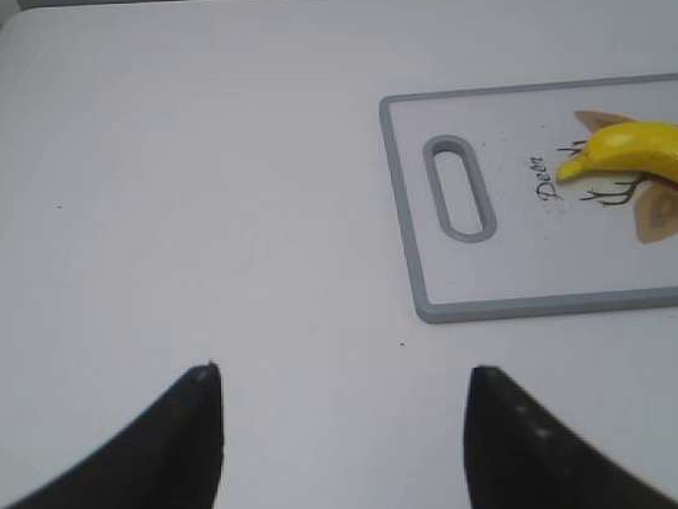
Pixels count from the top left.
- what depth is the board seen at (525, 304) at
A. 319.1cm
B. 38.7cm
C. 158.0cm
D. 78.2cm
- B
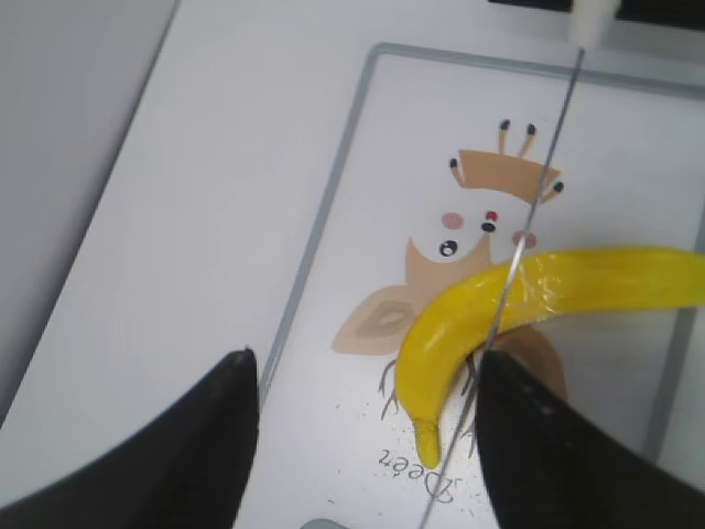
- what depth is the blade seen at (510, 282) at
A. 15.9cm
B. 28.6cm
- B
